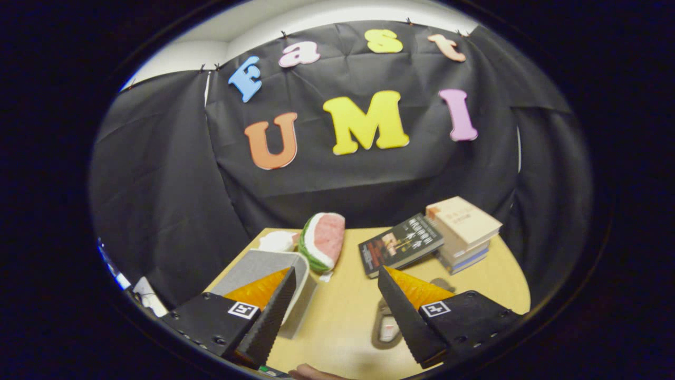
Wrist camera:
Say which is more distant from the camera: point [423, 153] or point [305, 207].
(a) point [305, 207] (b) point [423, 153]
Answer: (a)
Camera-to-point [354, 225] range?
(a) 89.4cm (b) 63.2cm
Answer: (a)
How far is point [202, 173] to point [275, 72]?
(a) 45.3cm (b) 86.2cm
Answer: (b)
